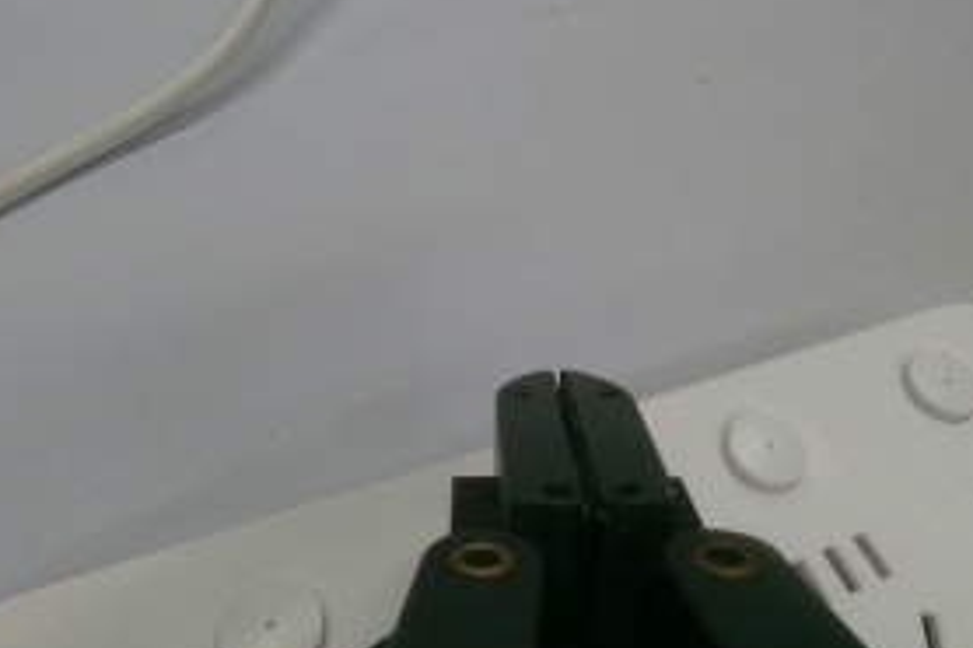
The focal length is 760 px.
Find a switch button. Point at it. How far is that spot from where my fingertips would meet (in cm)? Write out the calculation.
Where the fingertips would meet: at (544, 443), depth ≈ 11.4 cm
Switch button: at (764, 450), depth ≈ 12.7 cm
Ahead = object depth - fingertip depth = 12.7 - 11.4 = 1.3 cm
Right of the fingertips ≈ 3.8 cm
Down from the fingertips ≈ 0.2 cm
Straight-line distance = √(ahead² + right² + down²) = √(1.3² + 3.8² + 0.2²) = 4.0 cm
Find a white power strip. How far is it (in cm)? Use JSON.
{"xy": [820, 534], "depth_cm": 12.2}
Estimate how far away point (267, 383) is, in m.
0.16
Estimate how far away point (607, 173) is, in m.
0.21
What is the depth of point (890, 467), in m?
0.13
